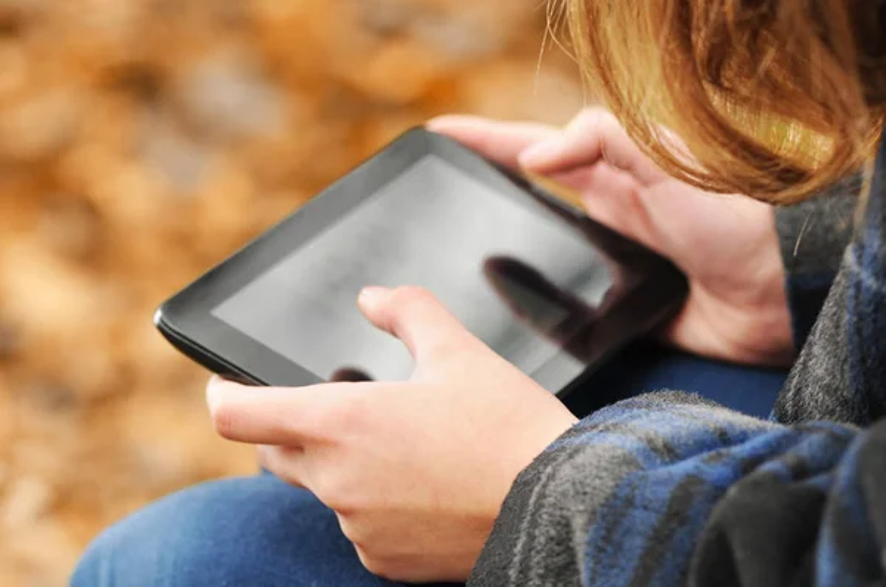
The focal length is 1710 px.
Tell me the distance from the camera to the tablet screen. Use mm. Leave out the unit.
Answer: 678
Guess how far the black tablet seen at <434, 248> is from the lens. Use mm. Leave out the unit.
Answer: 680
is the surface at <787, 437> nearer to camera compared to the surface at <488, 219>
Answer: yes
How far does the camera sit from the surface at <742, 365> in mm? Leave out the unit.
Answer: 662
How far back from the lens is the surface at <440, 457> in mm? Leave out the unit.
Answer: 571
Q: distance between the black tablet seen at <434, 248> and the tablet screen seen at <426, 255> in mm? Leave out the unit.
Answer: 5
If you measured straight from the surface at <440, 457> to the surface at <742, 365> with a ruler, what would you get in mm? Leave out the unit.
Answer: 150
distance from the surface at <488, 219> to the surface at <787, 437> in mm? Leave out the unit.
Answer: 225
